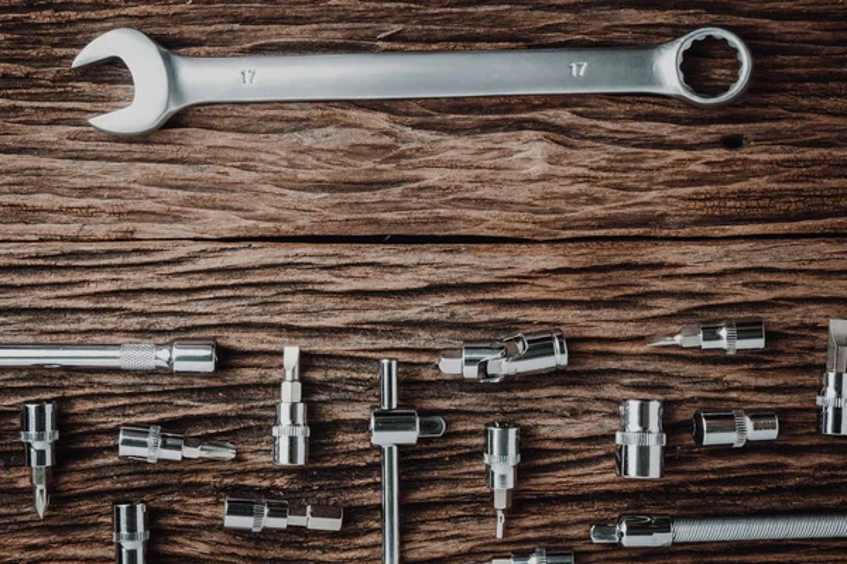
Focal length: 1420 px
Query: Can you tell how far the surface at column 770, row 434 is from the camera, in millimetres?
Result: 453
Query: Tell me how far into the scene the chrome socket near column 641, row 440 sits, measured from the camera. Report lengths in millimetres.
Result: 446
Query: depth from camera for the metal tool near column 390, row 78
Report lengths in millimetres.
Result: 447
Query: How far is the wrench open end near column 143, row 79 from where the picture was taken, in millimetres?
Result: 450
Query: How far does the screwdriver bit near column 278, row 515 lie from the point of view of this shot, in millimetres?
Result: 451
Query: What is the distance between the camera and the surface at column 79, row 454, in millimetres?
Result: 459
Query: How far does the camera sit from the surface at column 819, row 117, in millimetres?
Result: 458
